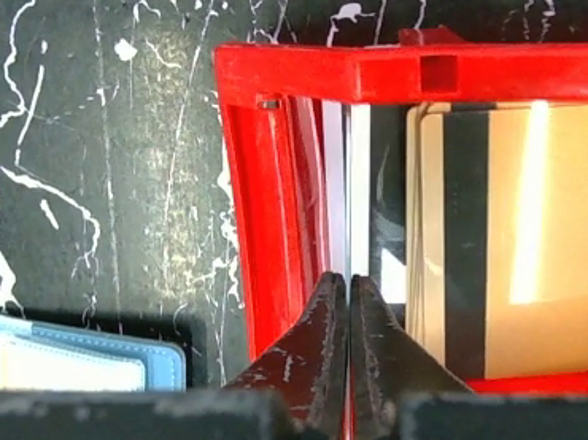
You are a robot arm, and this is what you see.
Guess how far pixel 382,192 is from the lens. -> 163 mm.
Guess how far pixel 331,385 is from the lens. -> 84 mm.
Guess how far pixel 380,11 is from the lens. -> 185 mm.
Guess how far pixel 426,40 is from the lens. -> 180 mm.
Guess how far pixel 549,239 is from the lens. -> 167 mm.
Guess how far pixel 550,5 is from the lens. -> 177 mm.
